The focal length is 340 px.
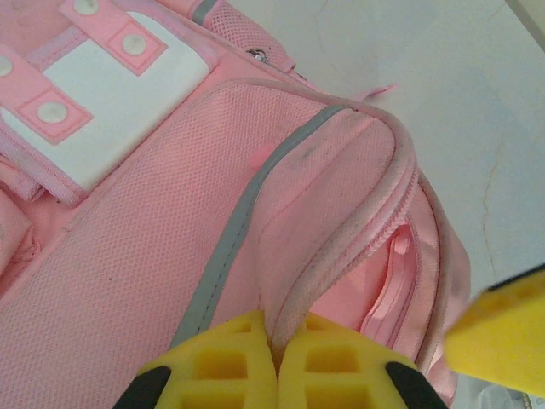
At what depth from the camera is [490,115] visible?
414 mm

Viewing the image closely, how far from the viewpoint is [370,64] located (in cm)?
38.4

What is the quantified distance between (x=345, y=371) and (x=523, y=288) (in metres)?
0.12

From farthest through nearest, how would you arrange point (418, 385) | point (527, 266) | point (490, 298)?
point (527, 266) > point (490, 298) > point (418, 385)

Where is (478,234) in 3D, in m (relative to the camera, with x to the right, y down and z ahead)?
(0.219, 0.033, 0.354)

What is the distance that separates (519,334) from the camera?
0.443 ft

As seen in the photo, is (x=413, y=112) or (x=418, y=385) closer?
(x=418, y=385)

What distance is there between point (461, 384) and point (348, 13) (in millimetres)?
412

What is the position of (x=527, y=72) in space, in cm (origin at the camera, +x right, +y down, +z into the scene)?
(35.5, -18.4, 46.2)

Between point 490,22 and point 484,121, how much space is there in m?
0.18

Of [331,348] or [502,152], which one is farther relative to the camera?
[502,152]

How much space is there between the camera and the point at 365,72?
37.8 cm

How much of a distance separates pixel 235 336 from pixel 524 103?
52.7 centimetres

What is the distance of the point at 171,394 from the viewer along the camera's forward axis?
2.19 inches

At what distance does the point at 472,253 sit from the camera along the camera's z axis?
345 mm

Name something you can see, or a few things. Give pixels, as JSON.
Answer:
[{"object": "student bag", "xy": [129, 256]}]

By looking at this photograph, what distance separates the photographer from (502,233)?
364 millimetres

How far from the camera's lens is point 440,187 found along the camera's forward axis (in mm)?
359
